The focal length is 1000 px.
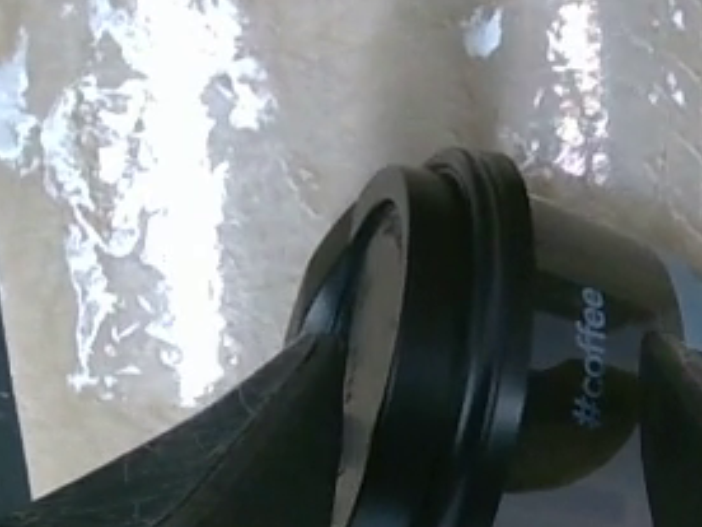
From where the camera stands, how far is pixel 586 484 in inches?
5.66

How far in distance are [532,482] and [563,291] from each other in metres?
0.028

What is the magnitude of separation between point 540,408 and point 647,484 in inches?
0.71

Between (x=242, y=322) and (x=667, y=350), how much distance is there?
11.7cm

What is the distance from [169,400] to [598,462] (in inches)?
4.60

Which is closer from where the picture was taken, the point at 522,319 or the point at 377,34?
the point at 522,319

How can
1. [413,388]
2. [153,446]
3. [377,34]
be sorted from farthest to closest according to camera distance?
[377,34] → [413,388] → [153,446]

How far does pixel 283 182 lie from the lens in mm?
219

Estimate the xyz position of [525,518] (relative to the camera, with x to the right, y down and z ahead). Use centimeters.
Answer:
(2.5, 3.6, 14.2)

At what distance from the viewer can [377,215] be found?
166 mm

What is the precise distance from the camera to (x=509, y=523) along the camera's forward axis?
141mm

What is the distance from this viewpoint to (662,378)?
0.124 m

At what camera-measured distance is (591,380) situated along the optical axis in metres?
0.143

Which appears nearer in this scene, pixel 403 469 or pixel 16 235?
pixel 403 469

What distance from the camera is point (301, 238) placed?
222mm

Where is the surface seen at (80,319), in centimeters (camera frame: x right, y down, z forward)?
(-5.8, 1.2, 22.9)

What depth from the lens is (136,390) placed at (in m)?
0.232

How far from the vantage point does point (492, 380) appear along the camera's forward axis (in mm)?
134

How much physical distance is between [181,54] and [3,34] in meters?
0.036

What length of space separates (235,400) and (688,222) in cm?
13.5

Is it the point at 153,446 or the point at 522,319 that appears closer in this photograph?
the point at 153,446

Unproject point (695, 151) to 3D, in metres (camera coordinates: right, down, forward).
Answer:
(0.076, -0.025, 0.212)

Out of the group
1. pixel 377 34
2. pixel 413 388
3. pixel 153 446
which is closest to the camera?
pixel 153 446
